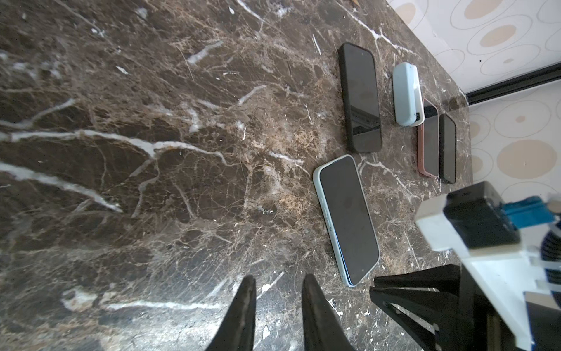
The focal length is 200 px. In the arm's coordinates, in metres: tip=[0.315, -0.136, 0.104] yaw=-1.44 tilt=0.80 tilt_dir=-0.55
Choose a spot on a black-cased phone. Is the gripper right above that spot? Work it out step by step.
Black-cased phone: at (361, 97)
Where the gripper would land: (216, 249)
Gap right in the image ≈ 0.202 m
Gap up in the image ≈ 0.183 m
Image right, in the arm's axes = (cos(yaw), sin(yaw)) = (cos(-1.44), sin(-1.44)) = (0.130, -0.991)
Image up, in the arm's axes = (-sin(yaw), cos(yaw)) = (0.991, 0.130)
Move = gap right * image right + gap up * image up = 0.202 * (0.130, -0.991) + 0.183 * (0.991, 0.130) = (0.208, -0.176) m
Goal = tip + move = (0.315, -0.136) + (0.208, -0.176) = (0.523, -0.312) m
Length of the move = sqrt(0.208^2 + (-0.176)^2) = 0.272 m
Lined up (within 0.02 m)? 0.272 >= 0.02, so no
